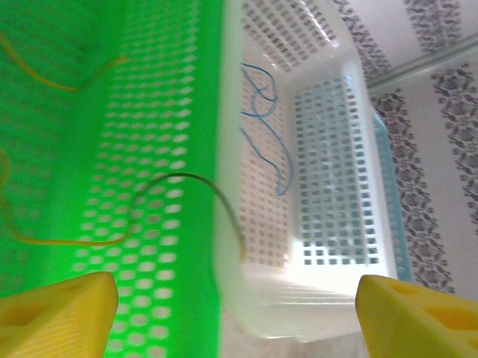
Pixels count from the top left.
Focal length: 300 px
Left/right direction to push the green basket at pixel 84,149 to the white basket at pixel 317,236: right.
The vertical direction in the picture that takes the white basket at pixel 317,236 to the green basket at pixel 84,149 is up.
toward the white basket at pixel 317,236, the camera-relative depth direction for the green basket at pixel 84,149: farther
